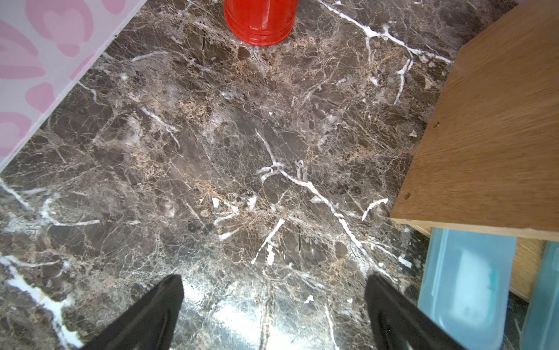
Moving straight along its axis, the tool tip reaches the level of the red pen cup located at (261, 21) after 8.0 inches.
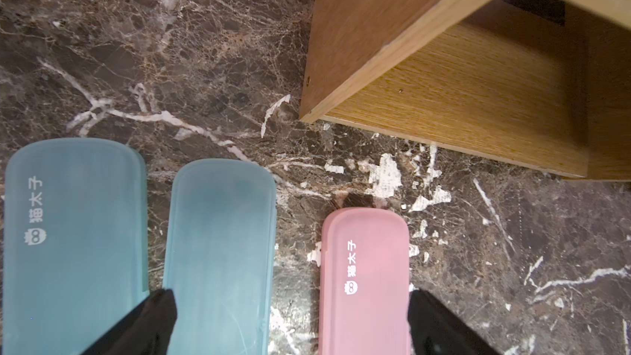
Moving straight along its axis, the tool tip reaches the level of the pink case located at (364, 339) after 2.1 inches.
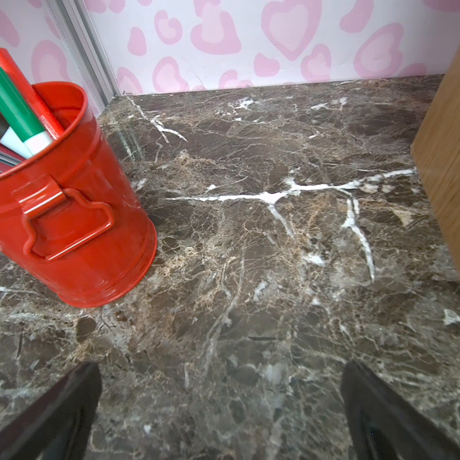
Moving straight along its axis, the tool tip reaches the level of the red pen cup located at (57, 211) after 2.3 inches.
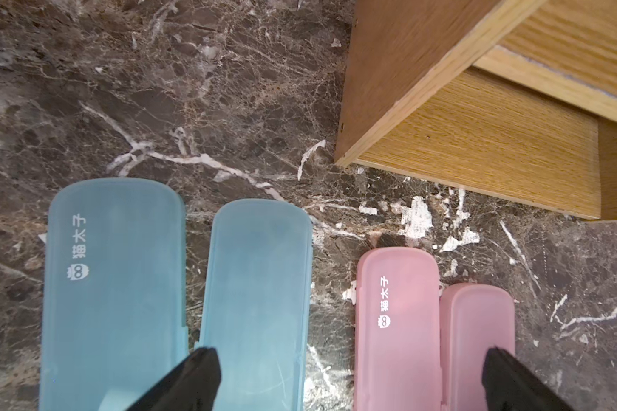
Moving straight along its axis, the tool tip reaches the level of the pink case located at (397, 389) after 3.2 inches.
